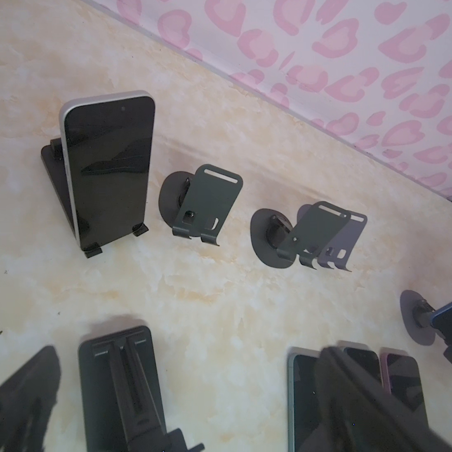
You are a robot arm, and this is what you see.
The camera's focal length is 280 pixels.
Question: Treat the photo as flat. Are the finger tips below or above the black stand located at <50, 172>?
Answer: In the photo, the finger tips are below the black stand located at <50, 172>.

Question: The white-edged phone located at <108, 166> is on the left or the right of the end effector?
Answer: It's left for the white-edged phone located at <108, 166>.

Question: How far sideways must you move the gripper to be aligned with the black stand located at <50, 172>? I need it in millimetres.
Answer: Estimate: 145 millimetres to the left.

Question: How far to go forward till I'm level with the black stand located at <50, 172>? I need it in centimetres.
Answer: Close to 22.5 centimetres.

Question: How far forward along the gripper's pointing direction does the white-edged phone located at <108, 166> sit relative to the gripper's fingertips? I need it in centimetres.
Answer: Around 15.2 centimetres forward.

